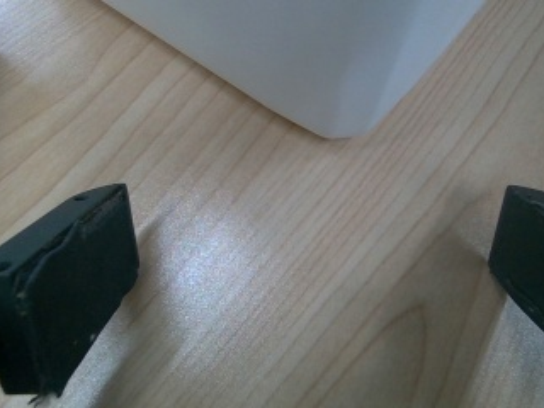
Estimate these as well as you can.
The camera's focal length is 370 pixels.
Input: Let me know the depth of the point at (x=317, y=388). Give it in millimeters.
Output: 91 millimeters
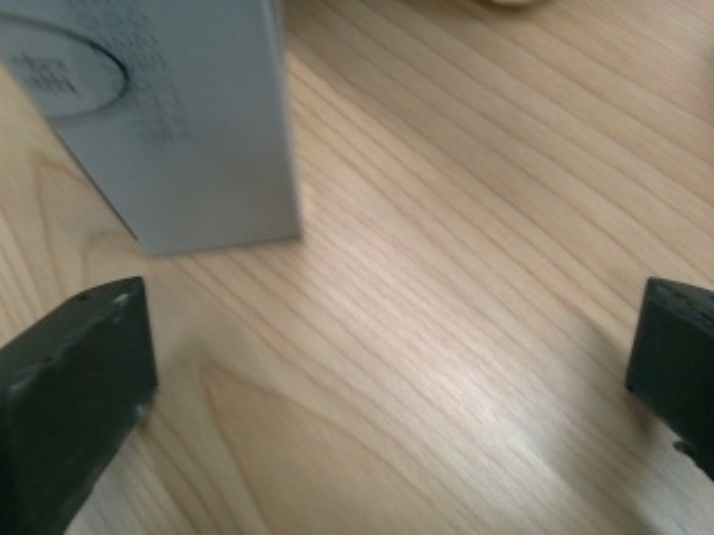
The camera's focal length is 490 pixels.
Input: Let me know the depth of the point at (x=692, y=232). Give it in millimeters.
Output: 113 millimeters
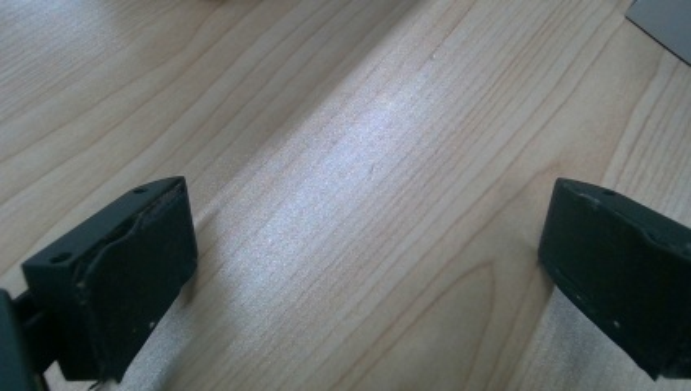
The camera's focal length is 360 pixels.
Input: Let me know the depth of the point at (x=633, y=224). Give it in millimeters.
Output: 66 millimeters
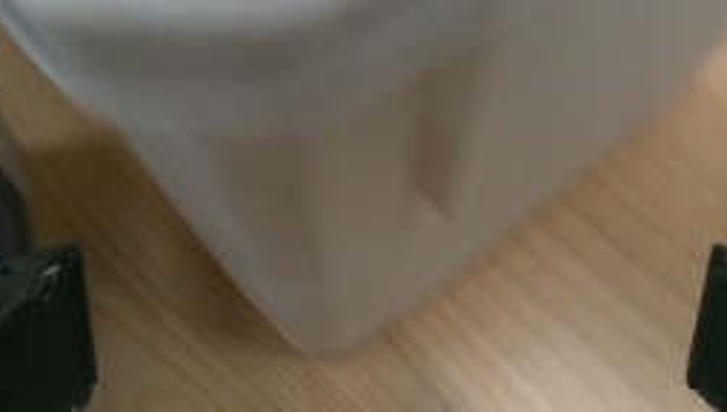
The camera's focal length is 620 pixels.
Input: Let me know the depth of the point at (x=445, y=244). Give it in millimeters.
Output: 141 millimeters
